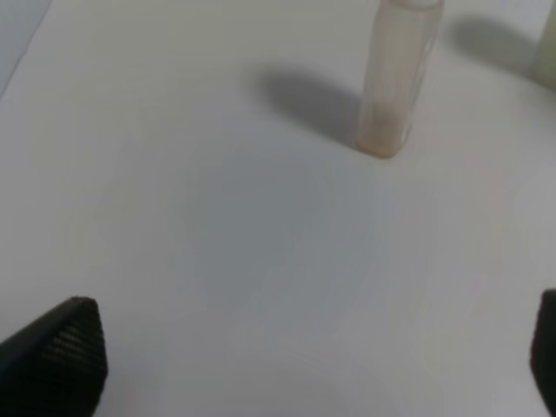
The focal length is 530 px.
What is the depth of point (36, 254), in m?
0.376
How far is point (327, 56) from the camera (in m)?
0.525
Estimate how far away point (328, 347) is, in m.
0.328
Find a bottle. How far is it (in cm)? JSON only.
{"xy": [406, 23], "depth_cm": 35.0}
